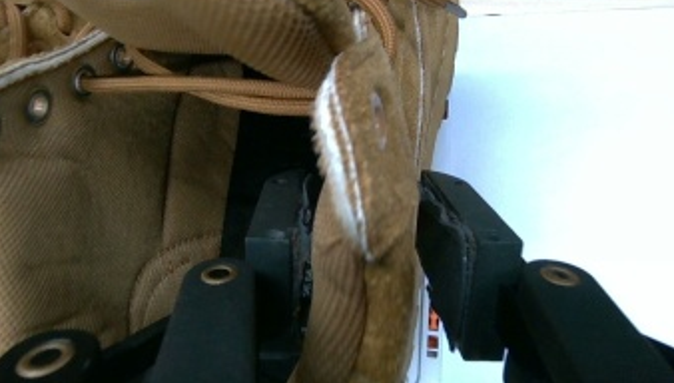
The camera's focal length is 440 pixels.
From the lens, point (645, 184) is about 34 centimetres away.
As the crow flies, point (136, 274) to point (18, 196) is 5 centimetres.
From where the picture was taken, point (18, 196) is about 9 centimetres away.
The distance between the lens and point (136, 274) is 13 centimetres.
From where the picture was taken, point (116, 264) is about 12 centimetres away.
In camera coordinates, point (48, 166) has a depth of 10 centimetres.
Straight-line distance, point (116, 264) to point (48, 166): 4 centimetres.
